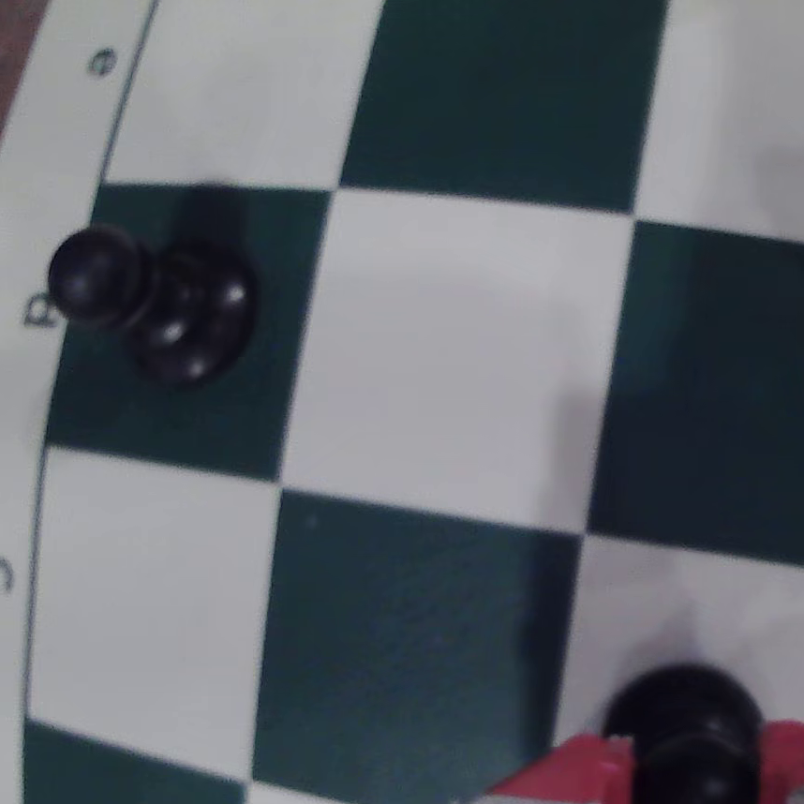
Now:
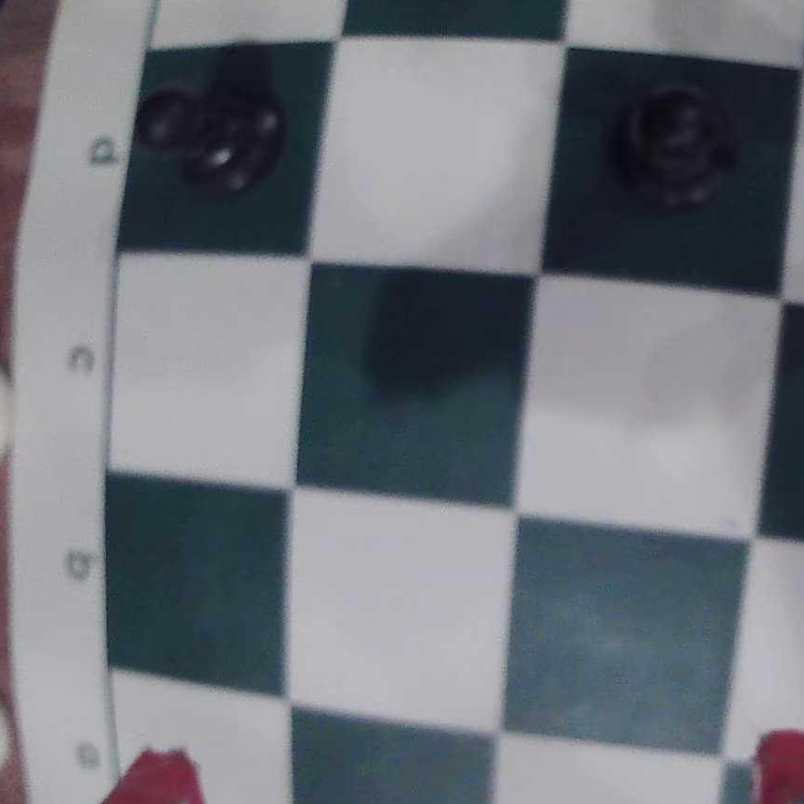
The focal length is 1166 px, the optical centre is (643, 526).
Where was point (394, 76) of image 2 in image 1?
[403, 244]
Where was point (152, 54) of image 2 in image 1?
[105, 189]
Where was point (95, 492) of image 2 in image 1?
[13, 741]
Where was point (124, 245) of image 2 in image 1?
[54, 436]
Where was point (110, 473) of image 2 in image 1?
[29, 722]
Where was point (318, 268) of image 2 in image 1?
[289, 497]
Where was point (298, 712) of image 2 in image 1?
out of view
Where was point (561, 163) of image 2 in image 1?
[623, 380]
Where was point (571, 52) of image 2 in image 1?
[640, 227]
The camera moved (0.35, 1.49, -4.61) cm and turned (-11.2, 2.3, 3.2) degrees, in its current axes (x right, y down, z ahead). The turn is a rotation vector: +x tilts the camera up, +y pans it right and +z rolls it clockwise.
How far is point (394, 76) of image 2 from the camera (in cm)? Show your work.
Match in image 1: (403, 244)
Lens distortion: too large to triangulate
Depth: about 16.8 cm
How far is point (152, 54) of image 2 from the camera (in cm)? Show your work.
Match in image 1: (105, 189)
Lens distortion: too large to triangulate
Depth: about 16.7 cm
